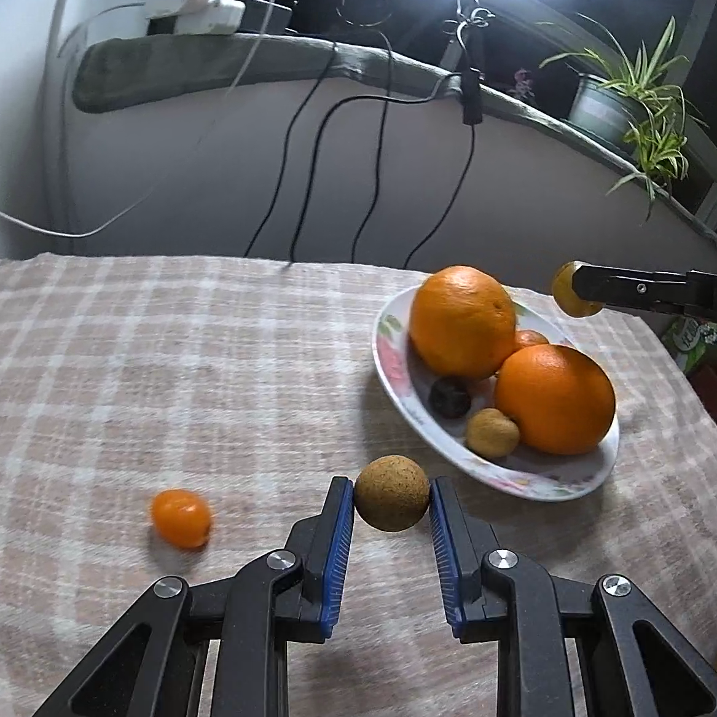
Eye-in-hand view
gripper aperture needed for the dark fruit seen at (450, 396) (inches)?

1.0 inches

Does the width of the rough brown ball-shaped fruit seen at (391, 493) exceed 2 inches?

no

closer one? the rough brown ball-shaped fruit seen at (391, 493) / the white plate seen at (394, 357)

the rough brown ball-shaped fruit

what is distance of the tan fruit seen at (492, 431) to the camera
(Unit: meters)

0.195 meters

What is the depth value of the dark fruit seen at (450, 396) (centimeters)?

21.2 centimeters

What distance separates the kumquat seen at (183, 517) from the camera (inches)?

5.1 inches

